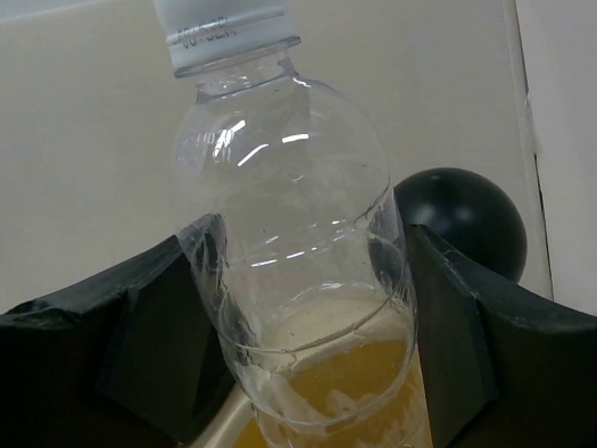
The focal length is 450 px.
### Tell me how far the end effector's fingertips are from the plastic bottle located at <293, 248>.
3.3 cm

